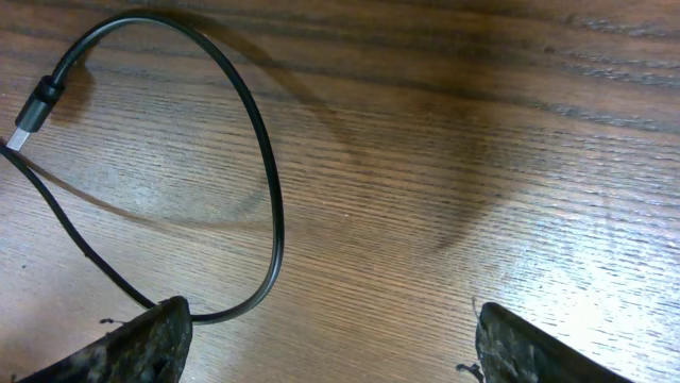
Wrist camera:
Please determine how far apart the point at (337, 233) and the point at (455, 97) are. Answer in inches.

Approximately 2.4 inches

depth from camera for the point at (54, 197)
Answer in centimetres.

Approximately 17.4 centimetres

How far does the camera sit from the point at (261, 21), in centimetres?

Approximately 10.4 centimetres

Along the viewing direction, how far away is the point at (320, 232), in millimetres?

Approximately 130 millimetres

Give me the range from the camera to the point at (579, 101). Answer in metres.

Approximately 0.087 metres

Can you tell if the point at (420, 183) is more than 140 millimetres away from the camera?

No

